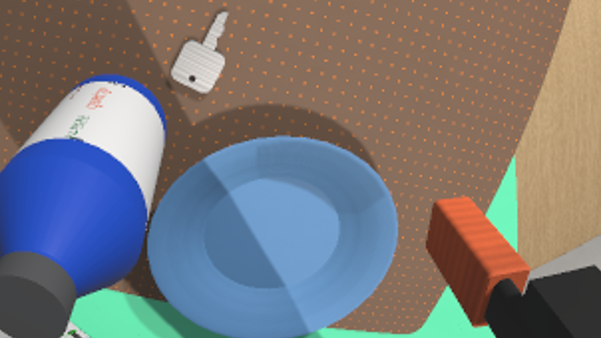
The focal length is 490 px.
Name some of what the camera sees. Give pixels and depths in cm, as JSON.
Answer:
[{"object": "bottle", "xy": [72, 205], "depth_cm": 15.5}, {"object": "plate", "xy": [273, 237], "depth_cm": 32.2}, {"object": "key", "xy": [201, 60], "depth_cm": 26.2}]

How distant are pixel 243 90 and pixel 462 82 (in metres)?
0.140

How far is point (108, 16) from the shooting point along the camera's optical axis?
24.5cm

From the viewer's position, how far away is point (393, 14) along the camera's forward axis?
0.273 m

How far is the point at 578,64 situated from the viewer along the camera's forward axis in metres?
1.331

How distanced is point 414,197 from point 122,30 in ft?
0.714

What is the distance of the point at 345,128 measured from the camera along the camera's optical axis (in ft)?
0.982

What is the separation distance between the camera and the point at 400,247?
0.349 m

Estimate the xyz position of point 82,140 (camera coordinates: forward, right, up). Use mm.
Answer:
(178, -85, 10)

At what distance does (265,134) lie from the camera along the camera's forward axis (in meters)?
0.292

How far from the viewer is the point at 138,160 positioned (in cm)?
20.0

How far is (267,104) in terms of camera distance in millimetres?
284

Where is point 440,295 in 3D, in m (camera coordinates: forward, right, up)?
(0.380, 0.115, -0.103)
